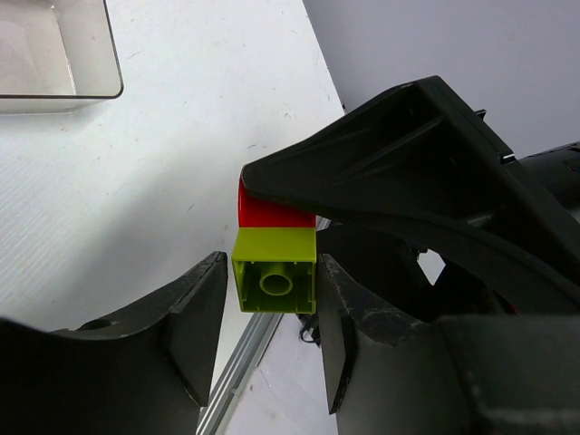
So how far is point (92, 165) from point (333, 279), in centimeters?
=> 24
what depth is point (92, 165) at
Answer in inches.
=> 11
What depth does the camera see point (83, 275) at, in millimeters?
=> 268
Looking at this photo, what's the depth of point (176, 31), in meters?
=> 0.33
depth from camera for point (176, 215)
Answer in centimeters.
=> 34
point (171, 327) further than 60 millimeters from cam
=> yes
